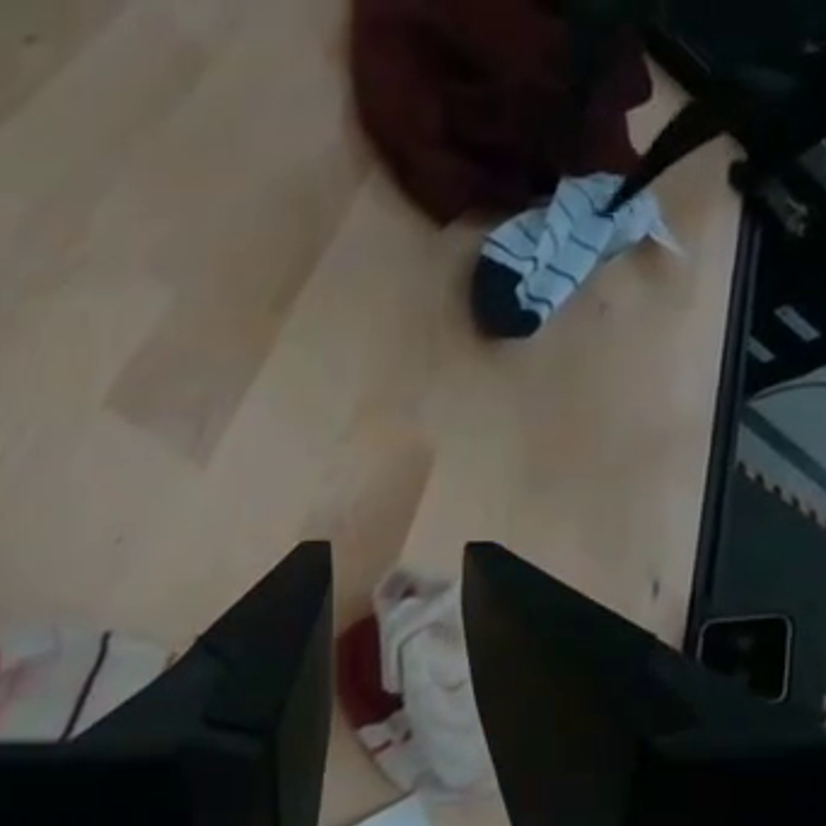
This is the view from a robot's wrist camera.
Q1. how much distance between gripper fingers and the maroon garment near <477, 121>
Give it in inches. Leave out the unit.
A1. 14

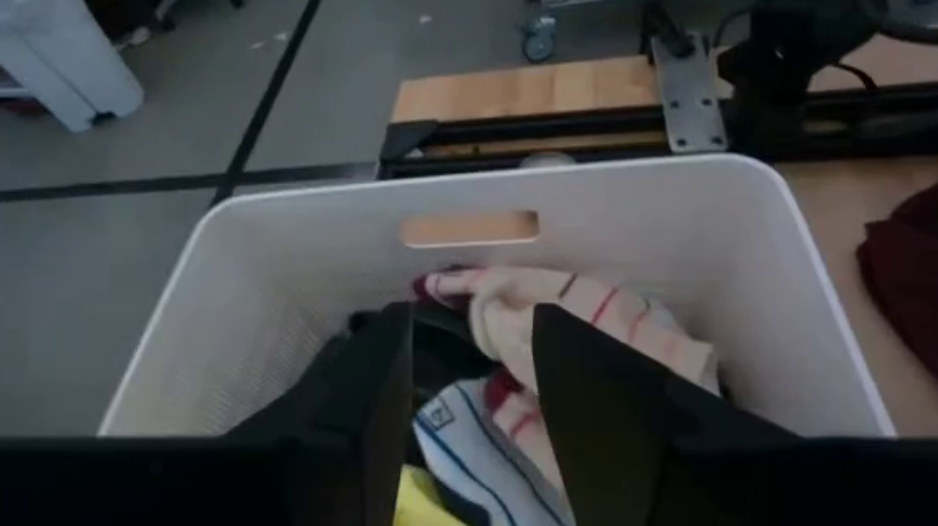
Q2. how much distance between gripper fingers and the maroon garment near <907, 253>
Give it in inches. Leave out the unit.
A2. 17

